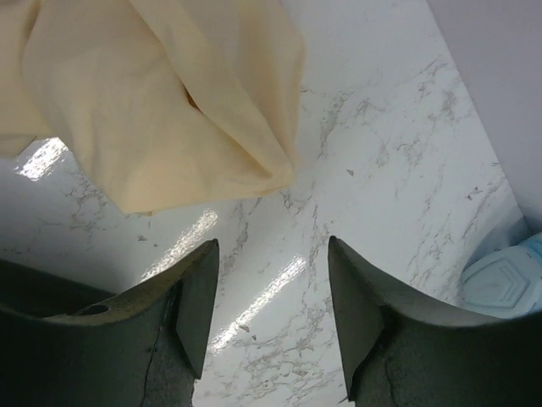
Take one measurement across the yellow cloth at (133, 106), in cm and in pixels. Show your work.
True size ~ 18.6 cm
Opposite edges: (36, 106), (298, 106)
Size in the image = 298 - 36 = 262 px
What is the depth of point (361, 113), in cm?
35.7
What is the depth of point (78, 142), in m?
0.21
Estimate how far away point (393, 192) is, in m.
0.41
